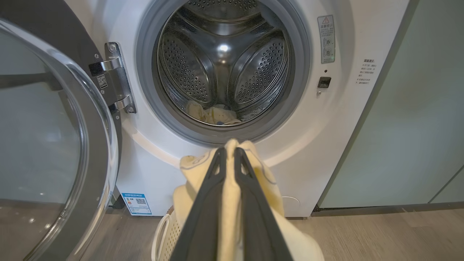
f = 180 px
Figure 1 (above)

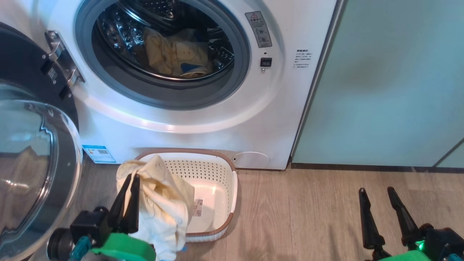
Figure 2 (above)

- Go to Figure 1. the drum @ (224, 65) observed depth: 41.9 cm
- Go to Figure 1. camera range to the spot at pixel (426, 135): 41.0 cm
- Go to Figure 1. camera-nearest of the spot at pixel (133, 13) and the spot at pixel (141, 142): the spot at pixel (133, 13)
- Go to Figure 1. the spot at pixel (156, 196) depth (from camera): 52.7 cm
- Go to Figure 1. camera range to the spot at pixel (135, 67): 33.4 cm
